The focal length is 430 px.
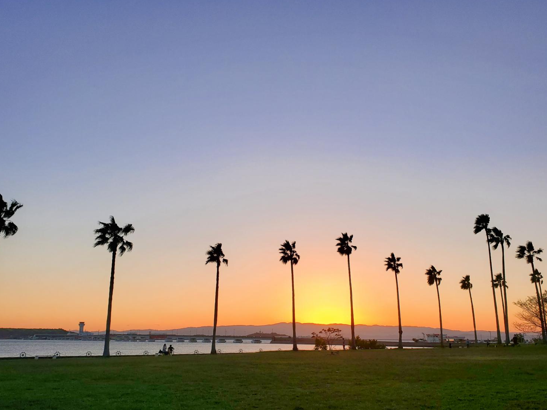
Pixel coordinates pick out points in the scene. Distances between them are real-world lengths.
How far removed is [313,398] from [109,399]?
10.7 meters

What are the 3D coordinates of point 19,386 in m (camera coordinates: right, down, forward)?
(-15.09, 10.86, 25.44)

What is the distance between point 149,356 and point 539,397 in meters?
47.6

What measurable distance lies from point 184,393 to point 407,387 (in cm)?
1289

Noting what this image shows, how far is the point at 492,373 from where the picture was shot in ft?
101

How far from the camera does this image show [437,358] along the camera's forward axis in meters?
47.8

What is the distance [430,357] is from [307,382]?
28.3 metres

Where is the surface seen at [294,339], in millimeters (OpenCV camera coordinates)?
(3627, 23950, 76032)

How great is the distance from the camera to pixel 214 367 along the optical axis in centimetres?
3782

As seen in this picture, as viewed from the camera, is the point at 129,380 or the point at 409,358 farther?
the point at 409,358

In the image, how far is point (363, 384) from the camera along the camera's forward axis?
26.6 meters

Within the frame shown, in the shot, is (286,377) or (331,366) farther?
(331,366)

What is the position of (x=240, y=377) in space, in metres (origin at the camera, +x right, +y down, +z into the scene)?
(-2.36, 12.30, 30.45)

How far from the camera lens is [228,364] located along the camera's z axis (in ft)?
134

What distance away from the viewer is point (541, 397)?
21490 millimetres

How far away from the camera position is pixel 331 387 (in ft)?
84.4

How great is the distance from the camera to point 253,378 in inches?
1189

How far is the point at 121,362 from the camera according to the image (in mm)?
44622

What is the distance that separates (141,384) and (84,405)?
649cm

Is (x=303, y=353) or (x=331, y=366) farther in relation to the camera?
(x=303, y=353)

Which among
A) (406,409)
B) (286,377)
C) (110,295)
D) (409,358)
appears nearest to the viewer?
(406,409)

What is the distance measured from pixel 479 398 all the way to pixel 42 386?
2446cm

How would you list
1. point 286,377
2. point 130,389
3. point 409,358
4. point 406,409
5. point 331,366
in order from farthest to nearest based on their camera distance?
point 409,358 → point 331,366 → point 286,377 → point 130,389 → point 406,409
